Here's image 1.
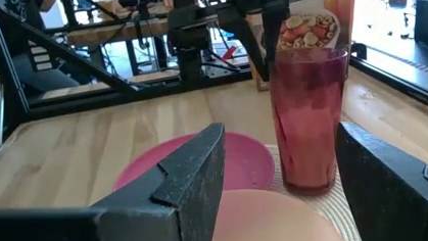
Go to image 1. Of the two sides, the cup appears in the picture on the right.
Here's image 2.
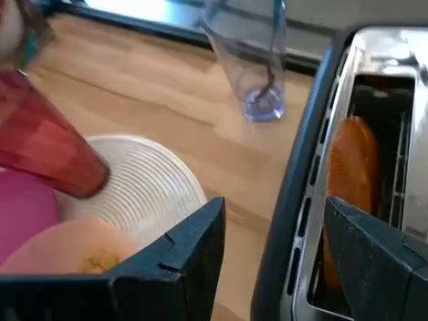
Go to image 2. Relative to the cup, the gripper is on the right.
